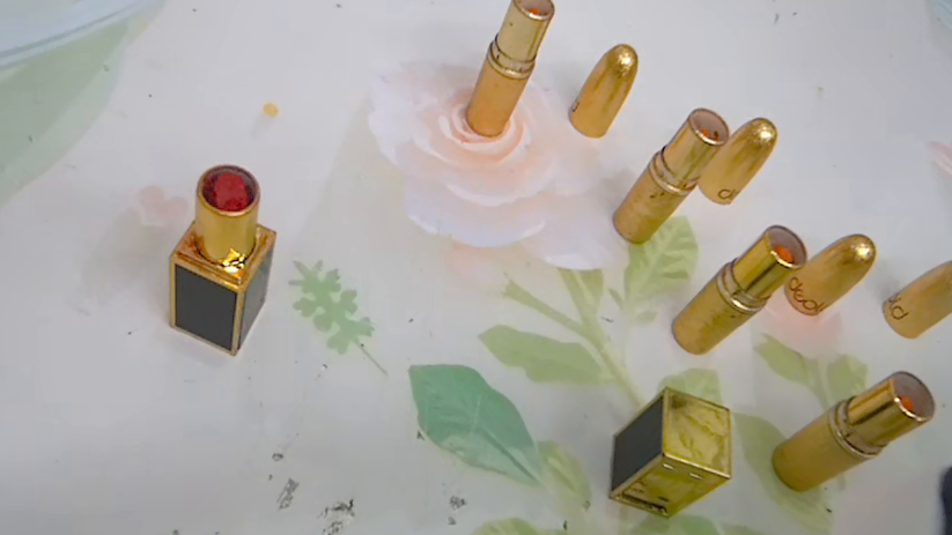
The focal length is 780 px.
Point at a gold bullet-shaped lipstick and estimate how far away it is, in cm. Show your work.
Pixel: (745, 282)
Edges: (683, 347), (795, 235)
Size in pixels = sqrt((795 - 683)^2 + (347 - 235)^2) = 158 px
Physical size: about 5.9 cm
Depth = focal length * physical size / size in pixels = 780 * 5.9 / 158 = 29.1 cm
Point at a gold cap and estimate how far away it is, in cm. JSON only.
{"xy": [606, 90], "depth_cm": 34.0}
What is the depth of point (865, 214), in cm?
38.8
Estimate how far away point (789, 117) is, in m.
0.412
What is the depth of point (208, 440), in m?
0.236
